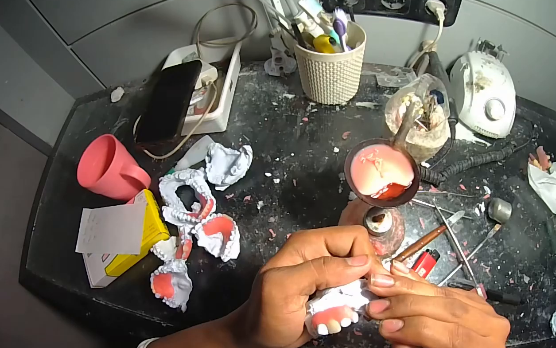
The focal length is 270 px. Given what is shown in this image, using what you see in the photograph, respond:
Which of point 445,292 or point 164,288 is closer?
point 445,292

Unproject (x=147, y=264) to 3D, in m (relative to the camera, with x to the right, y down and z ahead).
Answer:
(-0.190, 0.122, 0.344)

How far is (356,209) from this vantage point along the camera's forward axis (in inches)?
11.21

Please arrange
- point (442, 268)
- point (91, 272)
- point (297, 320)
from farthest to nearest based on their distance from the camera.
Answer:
point (91, 272) > point (442, 268) > point (297, 320)

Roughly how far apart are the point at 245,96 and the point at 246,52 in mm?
101

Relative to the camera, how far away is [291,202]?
1.157ft

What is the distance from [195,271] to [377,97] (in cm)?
37.6

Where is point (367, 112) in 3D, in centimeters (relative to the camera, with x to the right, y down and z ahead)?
(13.4, -9.8, 39.7)

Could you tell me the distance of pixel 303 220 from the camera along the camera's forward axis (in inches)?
13.36

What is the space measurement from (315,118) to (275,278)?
0.955 ft

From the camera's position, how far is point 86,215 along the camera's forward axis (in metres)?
0.363

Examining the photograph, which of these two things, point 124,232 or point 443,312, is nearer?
point 443,312

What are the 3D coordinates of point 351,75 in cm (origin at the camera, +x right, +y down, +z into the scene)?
(9.9, -14.1, 35.4)

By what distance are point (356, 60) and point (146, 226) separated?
357 mm

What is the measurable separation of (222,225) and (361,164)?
0.605 feet

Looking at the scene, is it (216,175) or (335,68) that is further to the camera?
(216,175)

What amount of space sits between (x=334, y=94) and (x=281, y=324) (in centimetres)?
32.2

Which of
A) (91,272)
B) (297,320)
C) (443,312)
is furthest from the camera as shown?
(91,272)

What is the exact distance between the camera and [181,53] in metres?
0.461

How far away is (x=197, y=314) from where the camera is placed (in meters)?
0.327

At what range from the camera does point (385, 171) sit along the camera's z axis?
24.6cm

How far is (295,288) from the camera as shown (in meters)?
0.157

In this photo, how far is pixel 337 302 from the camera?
0.157 meters
